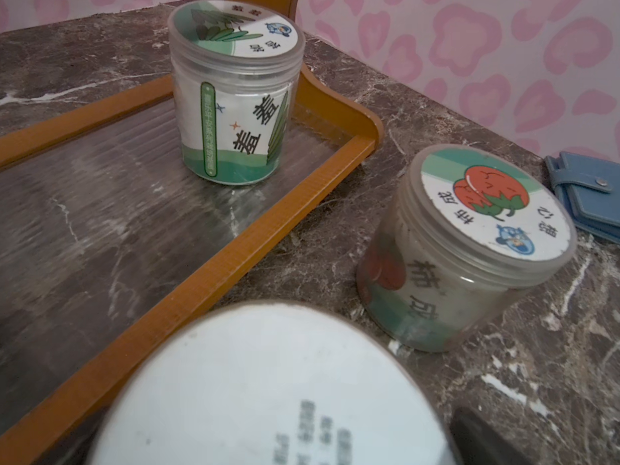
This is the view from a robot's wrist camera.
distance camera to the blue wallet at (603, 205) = 33.5 centimeters
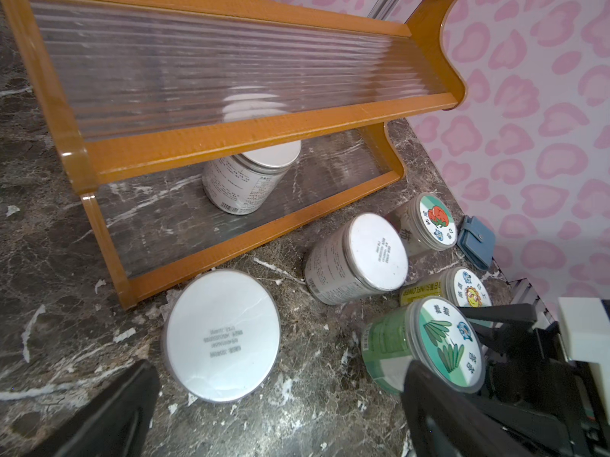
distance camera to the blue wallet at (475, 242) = 57.8 centimeters
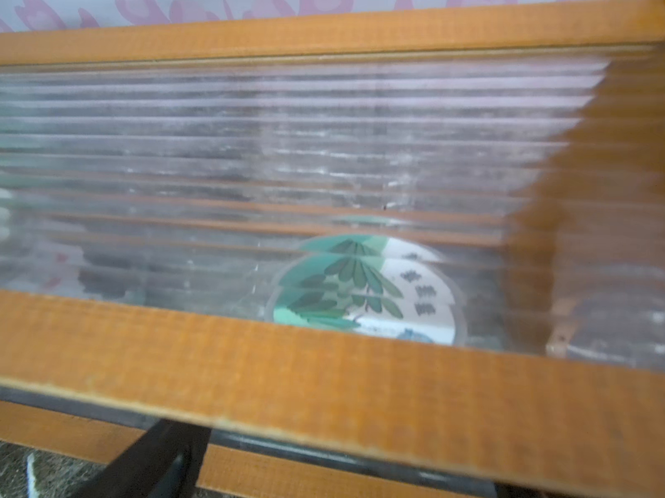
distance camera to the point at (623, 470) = 4.4 centimeters
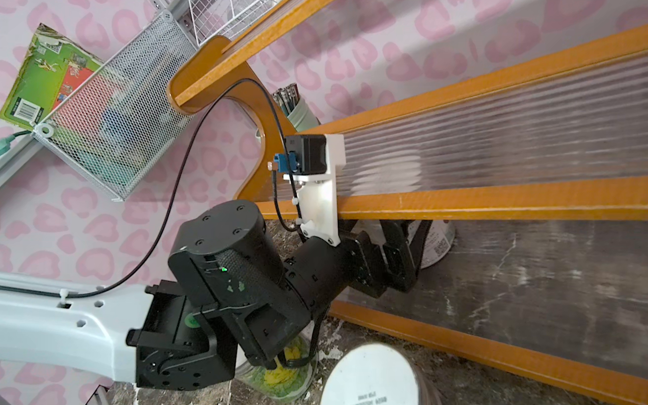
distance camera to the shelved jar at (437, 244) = 40.7 centimeters
